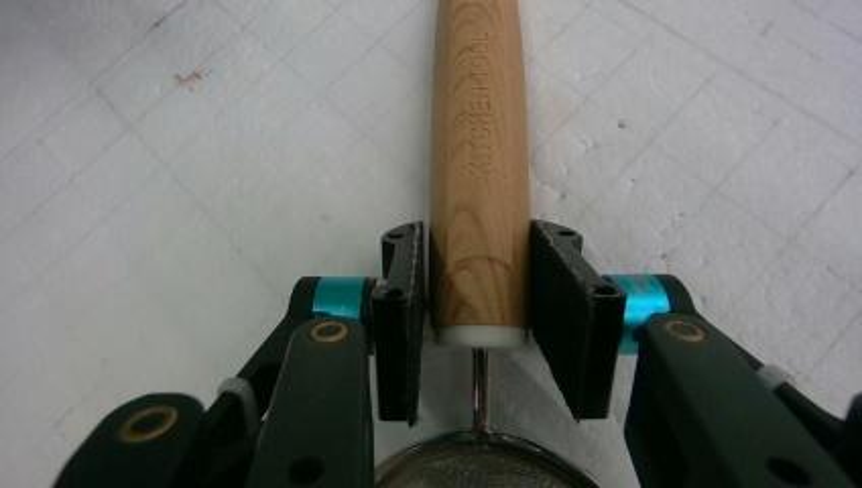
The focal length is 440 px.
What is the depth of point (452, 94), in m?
0.10
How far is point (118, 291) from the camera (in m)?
0.12
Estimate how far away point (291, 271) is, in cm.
11.8
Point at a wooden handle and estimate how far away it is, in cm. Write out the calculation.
Position in the image: (480, 198)
Endpoints: (432, 173), (527, 173)
Apparent size = 527 − 432 = 95 px
Real size ≈ 2.1 cm
Depth = focal length × real size ÷ apparent size = 440 × 2.1 ÷ 95 = 9.7 cm
